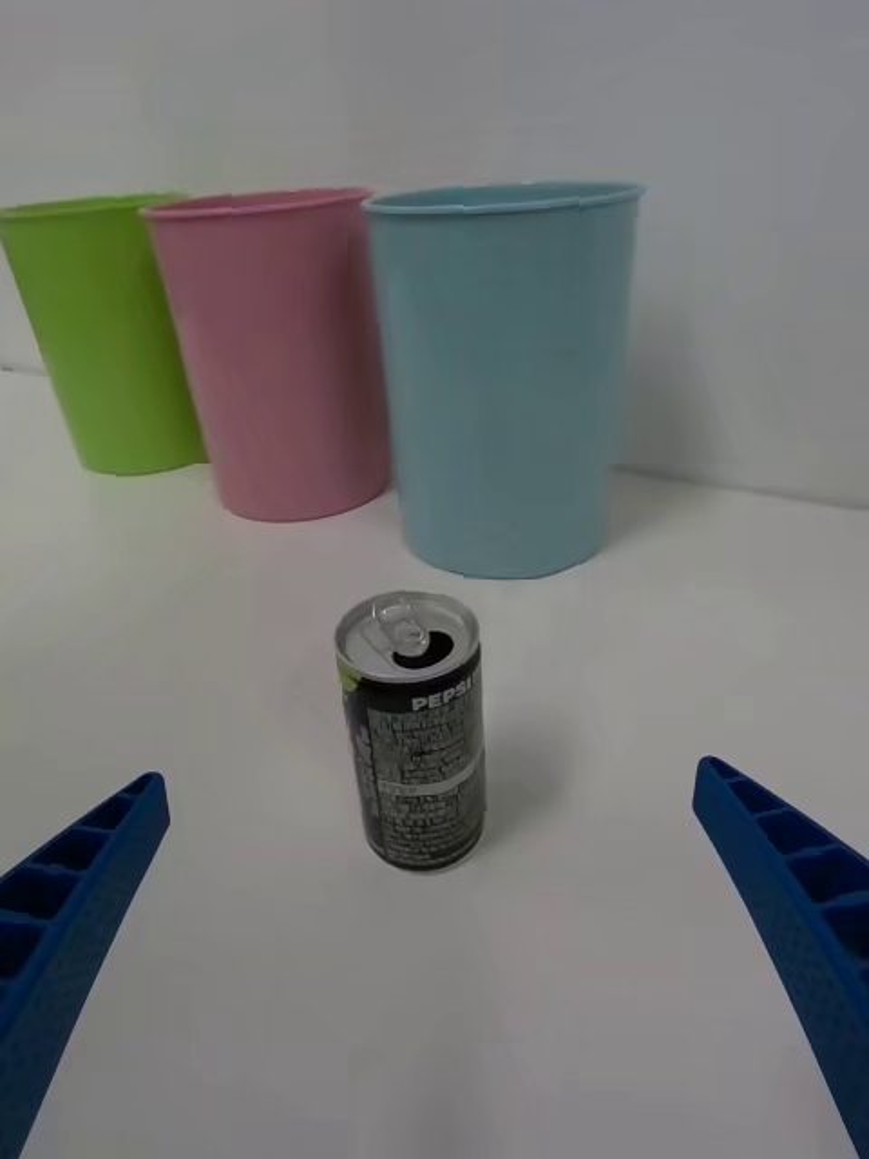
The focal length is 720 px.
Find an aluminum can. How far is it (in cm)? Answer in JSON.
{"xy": [411, 736], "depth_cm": 24.7}
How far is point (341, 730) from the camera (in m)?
0.358
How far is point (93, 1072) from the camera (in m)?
0.229
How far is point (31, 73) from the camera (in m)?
0.696
